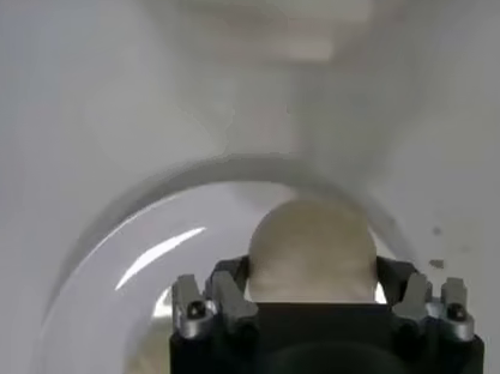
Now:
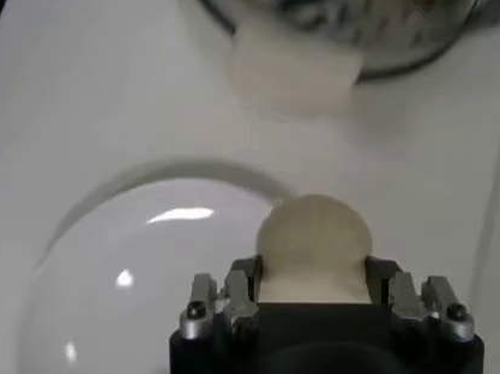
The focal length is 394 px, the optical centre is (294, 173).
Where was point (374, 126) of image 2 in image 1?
[406, 58]
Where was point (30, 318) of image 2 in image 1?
out of view
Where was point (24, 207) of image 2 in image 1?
[6, 276]
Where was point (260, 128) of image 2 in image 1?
[265, 100]
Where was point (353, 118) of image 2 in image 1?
[376, 55]
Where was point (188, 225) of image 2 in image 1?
[209, 244]
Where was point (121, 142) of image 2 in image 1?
[100, 164]
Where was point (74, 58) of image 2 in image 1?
[15, 78]
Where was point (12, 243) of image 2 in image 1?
[4, 324]
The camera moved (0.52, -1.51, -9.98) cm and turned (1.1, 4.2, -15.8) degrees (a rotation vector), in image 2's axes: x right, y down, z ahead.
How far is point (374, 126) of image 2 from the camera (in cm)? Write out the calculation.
Same point in image 1: (406, 58)
Lens distortion: small
Corrected for the turn = (406, 58) rotated by (-1.1, -4.2, 15.8) degrees = (400, 98)
Shift in y = 98 - 126 = -28 px
Pixels from centre = 98 - 173 = -75 px
Depth = (focal length · move down - pixels from centre · move ahead) / shift = (394 · (-1.51) - (-75) · (-9.98)) / (-28) = (-594.94 - 748.5) / (-28) = -1343.44 / (-28) = 48.0 cm
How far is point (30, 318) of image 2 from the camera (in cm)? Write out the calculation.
Same point in image 1: out of view, so can't triangulate
Depth by eye ≈ 37.1 cm
